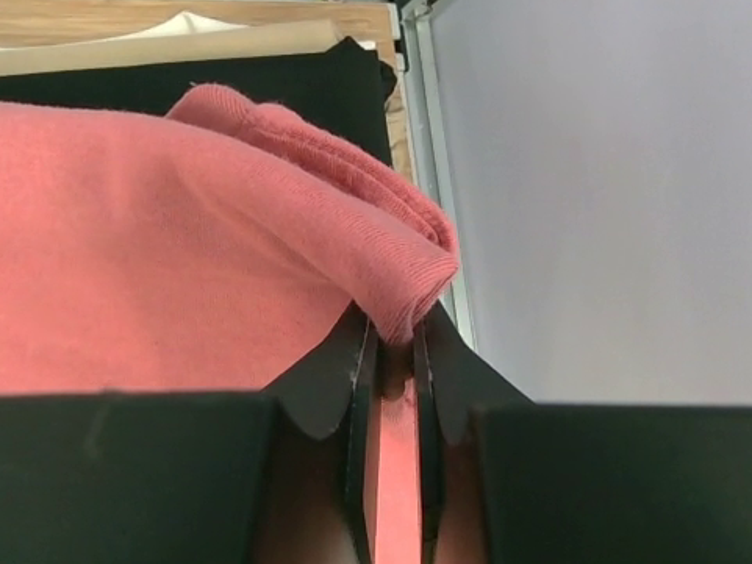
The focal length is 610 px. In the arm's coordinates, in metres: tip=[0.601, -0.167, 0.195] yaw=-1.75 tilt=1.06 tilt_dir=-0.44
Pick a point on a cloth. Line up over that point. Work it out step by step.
Cloth: at (338, 88)
Going straight down, the gripper lands at: (265, 310)
Gap right in the picture: about 0.017 m
Gap up in the picture: about 0.095 m
Picture right, in the arm's axes = (cos(yaw), sin(yaw)) = (cos(-1.75), sin(-1.75)) = (-0.178, -0.984)
Picture up, in the arm's axes = (-sin(yaw), cos(yaw)) = (0.984, -0.178)
Move = gap right * picture right + gap up * picture up = 0.017 * (-0.178, -0.984) + 0.095 * (0.984, -0.178) = (0.090, -0.034) m
New position = tip + move = (0.601, -0.167) + (0.090, -0.034) = (0.691, -0.201) m
Distance to move = sqrt(0.090^2 + (-0.034)^2) = 0.096 m
Lined up to begin with (within 0.02 m)? 0.096 >= 0.02, so no
